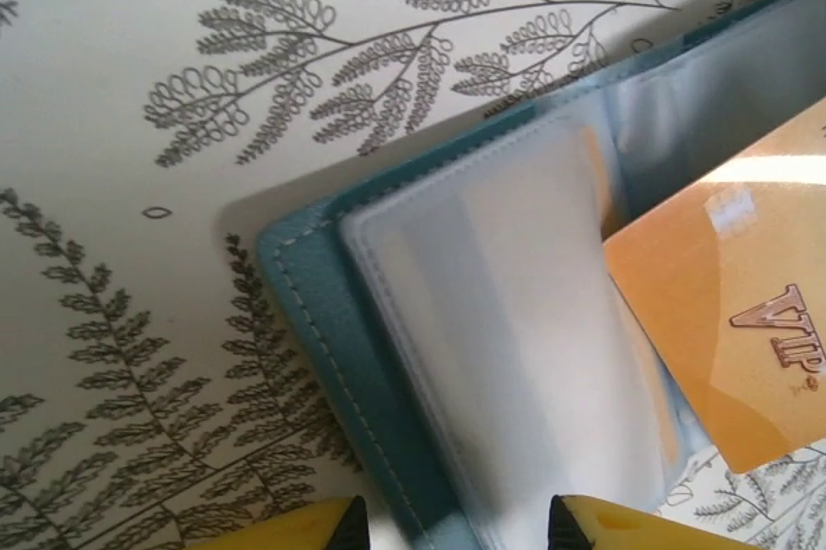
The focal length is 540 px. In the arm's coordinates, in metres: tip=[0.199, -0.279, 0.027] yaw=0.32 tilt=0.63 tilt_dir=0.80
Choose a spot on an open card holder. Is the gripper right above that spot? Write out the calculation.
Open card holder: at (320, 314)
Where the gripper would land: (440, 504)
Gap right in the picture ≈ -0.020 m
Gap up in the picture ≈ 0.037 m
Picture right, in the arm's axes = (cos(yaw), sin(yaw)) = (cos(0.32), sin(0.32)) = (0.949, 0.315)
Picture up, in the arm's axes = (-sin(yaw), cos(yaw)) = (-0.315, 0.949)
Move = gap right · picture right + gap up · picture up = -0.020 · (0.949, 0.315) + 0.037 · (-0.315, 0.949) = (-0.031, 0.029) m
New position = tip + move = (0.199, -0.279) + (-0.031, 0.029) = (0.168, -0.250) m
Length of the move = √((-0.031)² + 0.029²) = 0.042 m
Lined up (within 0.02 m)? 0.042 ≥ 0.02, so no
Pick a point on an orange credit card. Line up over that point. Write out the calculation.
Orange credit card: at (758, 321)
Where the gripper would land: (440, 504)
Gap right in the picture ≈ 0.076 m
Gap up in the picture ≈ 0.028 m
Picture right, in the arm's axes = (cos(yaw), sin(yaw)) = (cos(0.32), sin(0.32)) = (0.949, 0.315)
Picture up, in the arm's axes = (-sin(yaw), cos(yaw)) = (-0.315, 0.949)
Move = gap right · picture right + gap up · picture up = 0.076 · (0.949, 0.315) + 0.028 · (-0.315, 0.949) = (0.063, 0.051) m
New position = tip + move = (0.199, -0.279) + (0.063, 0.051) = (0.262, -0.228) m
Length of the move = √(0.063² + 0.051²) = 0.081 m
Lined up to begin with (within 0.02 m)? 0.081 ≥ 0.02, so no
